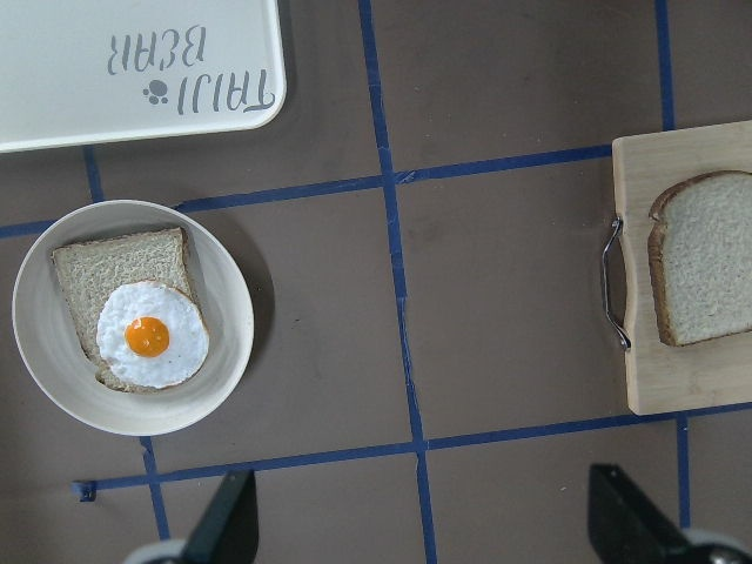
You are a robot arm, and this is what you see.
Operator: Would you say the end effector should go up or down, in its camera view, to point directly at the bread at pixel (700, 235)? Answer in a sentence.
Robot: As shown by the wrist cam, the gripper reaches the bread at pixel (700, 235) in aim by moving up.
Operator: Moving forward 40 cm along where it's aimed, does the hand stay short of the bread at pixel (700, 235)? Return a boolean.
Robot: False
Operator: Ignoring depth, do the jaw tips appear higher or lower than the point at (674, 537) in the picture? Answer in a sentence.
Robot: The jaw tips are higher in the picture.
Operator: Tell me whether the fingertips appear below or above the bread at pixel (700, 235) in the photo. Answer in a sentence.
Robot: The fingertips appear below the bread at pixel (700, 235) in the photo.
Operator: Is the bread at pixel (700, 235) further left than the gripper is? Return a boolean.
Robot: False
